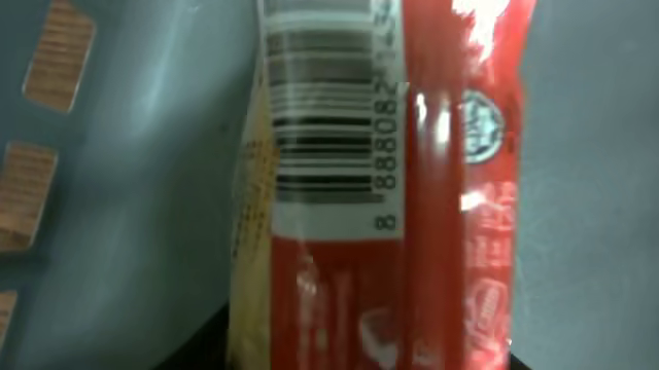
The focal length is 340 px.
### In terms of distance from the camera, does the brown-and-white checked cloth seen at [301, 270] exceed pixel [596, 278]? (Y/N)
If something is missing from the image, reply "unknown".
unknown

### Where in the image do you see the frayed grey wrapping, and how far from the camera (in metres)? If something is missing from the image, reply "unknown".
unknown

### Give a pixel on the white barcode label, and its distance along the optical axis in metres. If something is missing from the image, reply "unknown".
[330, 122], 0.053 m

